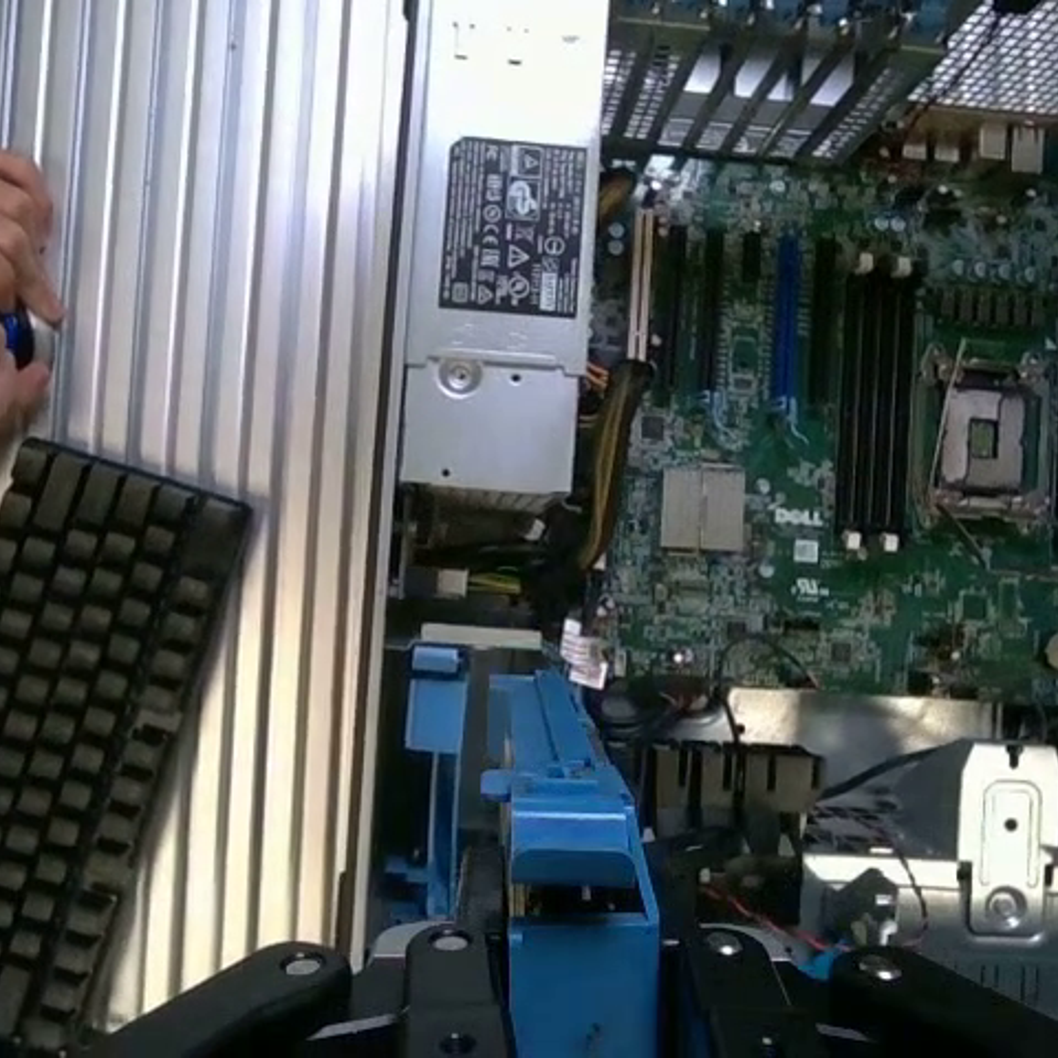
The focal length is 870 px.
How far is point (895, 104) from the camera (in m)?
0.411
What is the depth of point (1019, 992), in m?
0.378
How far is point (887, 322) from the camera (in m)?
0.472
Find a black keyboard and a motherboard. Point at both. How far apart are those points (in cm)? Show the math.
Black keyboard: pixel (73, 671), depth: about 43.7 cm
Motherboard: pixel (878, 486), depth: about 46.9 cm
Gap across the image: about 43.2 cm
Depth gap = 46.9 - 43.7 = 3.2 cm
Distance = sqrt(gap across the image^2 + depth gap^2) = sqrt(43.2^2 + 3.2^2) = 43.3 cm
